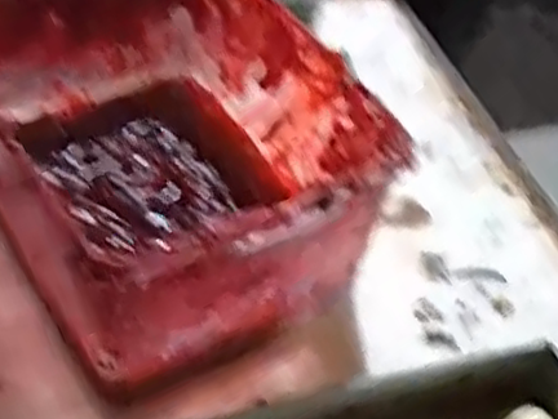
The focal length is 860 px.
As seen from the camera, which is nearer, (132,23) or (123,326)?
(123,326)

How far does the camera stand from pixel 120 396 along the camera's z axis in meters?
0.719

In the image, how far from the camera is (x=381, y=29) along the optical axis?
1084mm

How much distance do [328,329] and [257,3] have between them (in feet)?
0.999

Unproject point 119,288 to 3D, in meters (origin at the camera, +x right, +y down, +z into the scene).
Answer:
(-0.107, 0.053, 0.578)

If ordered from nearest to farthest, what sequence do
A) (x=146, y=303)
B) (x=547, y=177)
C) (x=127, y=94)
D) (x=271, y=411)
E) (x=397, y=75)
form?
(x=146, y=303) → (x=271, y=411) → (x=127, y=94) → (x=397, y=75) → (x=547, y=177)

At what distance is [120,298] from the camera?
23.06 inches

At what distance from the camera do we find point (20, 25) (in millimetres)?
824

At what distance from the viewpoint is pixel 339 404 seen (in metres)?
0.679

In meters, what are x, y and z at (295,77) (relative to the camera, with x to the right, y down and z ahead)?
(0.015, -0.126, 0.818)

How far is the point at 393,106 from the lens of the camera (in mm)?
1019

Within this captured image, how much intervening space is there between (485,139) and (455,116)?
49 mm

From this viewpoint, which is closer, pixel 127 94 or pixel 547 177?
pixel 127 94

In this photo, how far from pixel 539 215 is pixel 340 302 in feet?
0.891

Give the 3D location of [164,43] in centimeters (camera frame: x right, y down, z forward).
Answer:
(-12.1, -17.6, 90.0)

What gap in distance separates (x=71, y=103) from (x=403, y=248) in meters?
0.374

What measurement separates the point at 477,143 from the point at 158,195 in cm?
42.6

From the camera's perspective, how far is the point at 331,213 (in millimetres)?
628

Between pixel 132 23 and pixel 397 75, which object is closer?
pixel 132 23

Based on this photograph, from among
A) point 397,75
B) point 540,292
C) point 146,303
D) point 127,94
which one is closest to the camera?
point 146,303

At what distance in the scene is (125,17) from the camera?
85.2 centimetres

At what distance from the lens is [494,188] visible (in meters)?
0.932

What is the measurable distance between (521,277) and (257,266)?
1.105 feet
